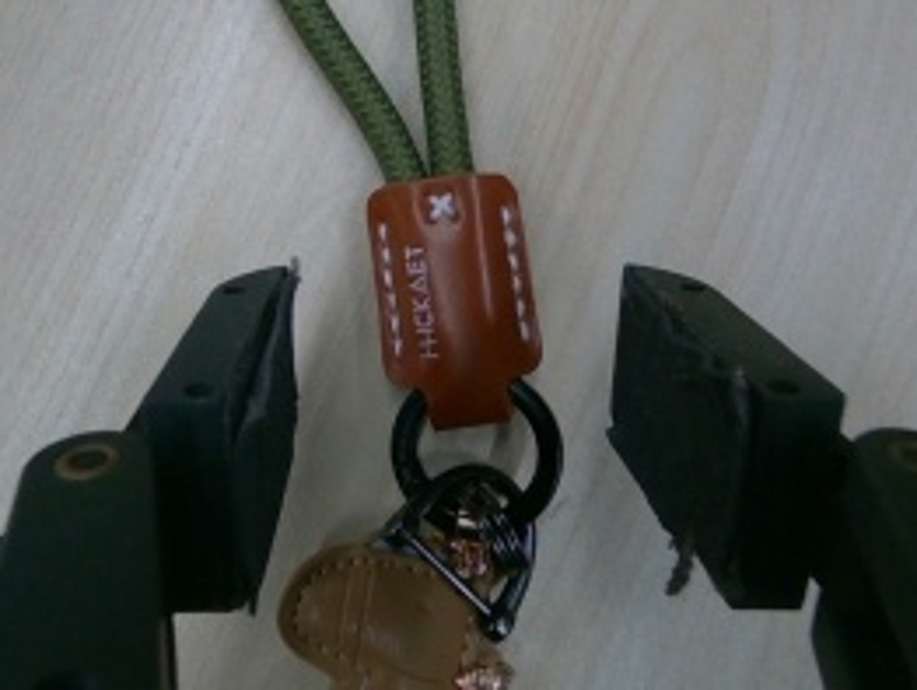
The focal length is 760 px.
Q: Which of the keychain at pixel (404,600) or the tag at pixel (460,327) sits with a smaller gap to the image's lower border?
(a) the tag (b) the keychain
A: b
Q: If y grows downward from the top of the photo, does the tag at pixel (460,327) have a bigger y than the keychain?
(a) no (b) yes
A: a
